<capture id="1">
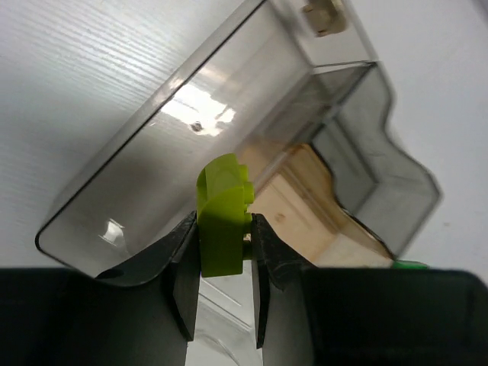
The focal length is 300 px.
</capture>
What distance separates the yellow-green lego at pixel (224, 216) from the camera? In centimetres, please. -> 12.6 cm
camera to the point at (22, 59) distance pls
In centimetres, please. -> 18.0 cm
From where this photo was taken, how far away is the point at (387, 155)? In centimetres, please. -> 28.7 cm
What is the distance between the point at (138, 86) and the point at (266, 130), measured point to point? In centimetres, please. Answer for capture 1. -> 10.5 cm
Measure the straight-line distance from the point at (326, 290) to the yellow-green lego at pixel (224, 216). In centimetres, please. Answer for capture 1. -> 9.3 cm
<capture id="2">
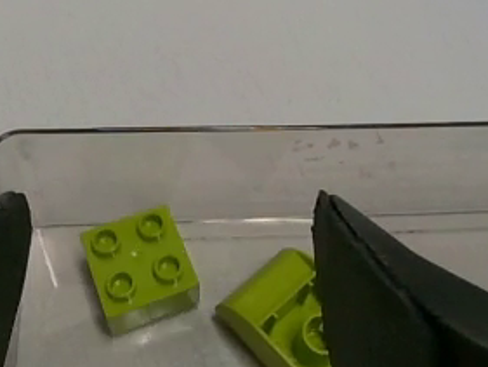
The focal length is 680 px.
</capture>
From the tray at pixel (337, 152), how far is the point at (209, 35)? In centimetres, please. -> 11.0 cm
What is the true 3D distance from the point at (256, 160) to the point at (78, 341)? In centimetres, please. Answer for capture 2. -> 8.5 cm
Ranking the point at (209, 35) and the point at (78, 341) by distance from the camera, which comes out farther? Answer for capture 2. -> the point at (209, 35)
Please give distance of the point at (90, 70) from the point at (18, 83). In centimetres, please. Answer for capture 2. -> 3.1 cm
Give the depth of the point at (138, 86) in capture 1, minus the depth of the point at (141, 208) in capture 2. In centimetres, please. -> -3.2 cm
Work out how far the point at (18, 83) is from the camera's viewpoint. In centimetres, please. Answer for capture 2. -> 28.1 cm
